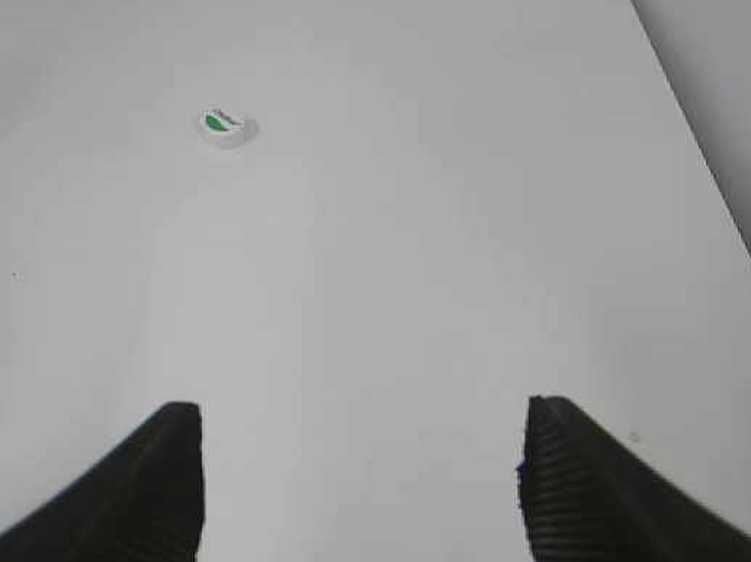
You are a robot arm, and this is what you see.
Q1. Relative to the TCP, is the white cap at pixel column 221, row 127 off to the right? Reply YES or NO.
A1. NO

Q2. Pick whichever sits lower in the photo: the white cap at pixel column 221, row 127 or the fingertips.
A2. the fingertips

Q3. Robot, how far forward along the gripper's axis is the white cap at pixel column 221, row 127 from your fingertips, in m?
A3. roughly 0.404 m

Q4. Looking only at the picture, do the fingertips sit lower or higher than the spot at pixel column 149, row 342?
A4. lower

